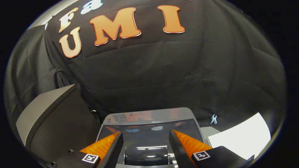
### I'd like to know which is nearer the camera: the surface at (88, 110) or the cloth wall seen at (160, 72).
the surface at (88, 110)

### Looking at this photo, is the surface at (150, 98) farther from the camera than the surface at (146, 56)?
yes

### What is the distance between the camera and the surface at (113, 79) (inches)? No need to be exact. Spell it out.
thirty-three inches

### How far into the scene is the surface at (152, 93), counting from the camera (inches)? No need to be exact. Spell it out.
thirty-five inches

### how far away is the surface at (98, 31) from the camera in this shot
Report lengths in inches. No need to be exact. Spell it out.
twenty-three inches

